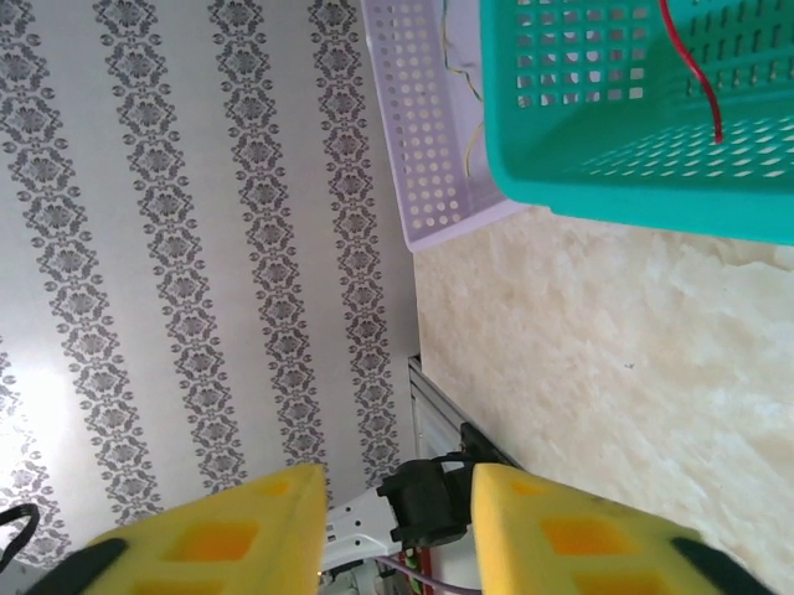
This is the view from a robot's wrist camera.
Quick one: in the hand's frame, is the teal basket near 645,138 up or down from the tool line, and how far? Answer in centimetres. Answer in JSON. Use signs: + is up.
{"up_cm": 3.8}
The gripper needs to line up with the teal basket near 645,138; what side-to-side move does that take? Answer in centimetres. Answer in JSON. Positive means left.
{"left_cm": -13.7}
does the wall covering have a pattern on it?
Yes, dark ornate stripes
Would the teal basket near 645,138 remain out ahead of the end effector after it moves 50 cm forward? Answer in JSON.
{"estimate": false}
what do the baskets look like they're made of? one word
Plastic
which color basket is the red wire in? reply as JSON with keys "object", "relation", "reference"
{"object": "red wire", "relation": "in", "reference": "teal basket"}
